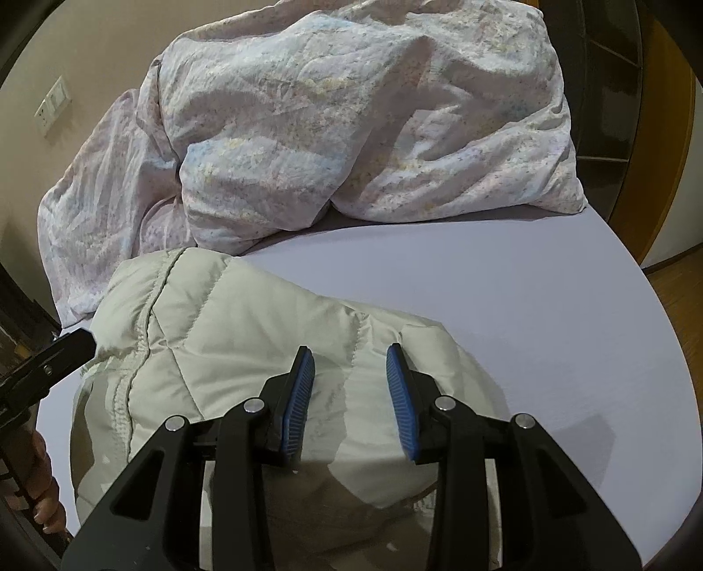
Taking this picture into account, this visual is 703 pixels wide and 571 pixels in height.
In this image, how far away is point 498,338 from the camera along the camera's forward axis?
21.5 centimetres

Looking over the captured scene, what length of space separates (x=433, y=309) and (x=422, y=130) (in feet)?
0.643

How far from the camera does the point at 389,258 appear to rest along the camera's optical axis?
303 millimetres

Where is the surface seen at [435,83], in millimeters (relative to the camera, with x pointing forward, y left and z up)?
(219, -90, 217)

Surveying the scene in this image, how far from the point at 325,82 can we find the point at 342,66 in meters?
0.027

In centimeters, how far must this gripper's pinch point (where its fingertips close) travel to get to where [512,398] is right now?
15.0

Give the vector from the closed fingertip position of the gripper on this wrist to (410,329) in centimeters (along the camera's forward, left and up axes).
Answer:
(0.9, -3.0, 1.4)

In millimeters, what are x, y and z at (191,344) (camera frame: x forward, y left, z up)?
(116, 79, -29)

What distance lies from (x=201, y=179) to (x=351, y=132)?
0.664 ft

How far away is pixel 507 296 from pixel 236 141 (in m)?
0.362

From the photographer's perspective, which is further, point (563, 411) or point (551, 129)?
point (551, 129)

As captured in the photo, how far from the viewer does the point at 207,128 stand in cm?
28.1

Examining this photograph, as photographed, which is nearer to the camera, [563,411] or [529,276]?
[563,411]

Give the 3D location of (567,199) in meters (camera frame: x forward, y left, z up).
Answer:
(0.270, -0.297, 0.119)

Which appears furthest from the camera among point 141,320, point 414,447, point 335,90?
point 335,90

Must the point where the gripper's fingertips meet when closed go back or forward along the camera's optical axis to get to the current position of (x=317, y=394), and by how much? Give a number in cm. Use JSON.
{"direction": "back", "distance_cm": 2.0}

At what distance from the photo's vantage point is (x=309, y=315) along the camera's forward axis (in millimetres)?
133

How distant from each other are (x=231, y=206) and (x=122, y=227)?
0.748ft

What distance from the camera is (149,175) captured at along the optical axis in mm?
302

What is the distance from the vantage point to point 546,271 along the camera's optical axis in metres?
0.244

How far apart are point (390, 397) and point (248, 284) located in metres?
0.091

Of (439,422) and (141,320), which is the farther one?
(141,320)

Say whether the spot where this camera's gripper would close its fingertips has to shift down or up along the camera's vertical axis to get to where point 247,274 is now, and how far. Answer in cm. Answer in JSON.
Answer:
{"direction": "up", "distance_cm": 4.3}

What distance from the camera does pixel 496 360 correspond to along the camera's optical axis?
0.664ft

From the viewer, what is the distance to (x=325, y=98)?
232mm

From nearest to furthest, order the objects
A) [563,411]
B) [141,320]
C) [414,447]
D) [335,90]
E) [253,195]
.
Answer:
[414,447] → [141,320] → [563,411] → [335,90] → [253,195]

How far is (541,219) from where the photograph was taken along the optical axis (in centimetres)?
29.5
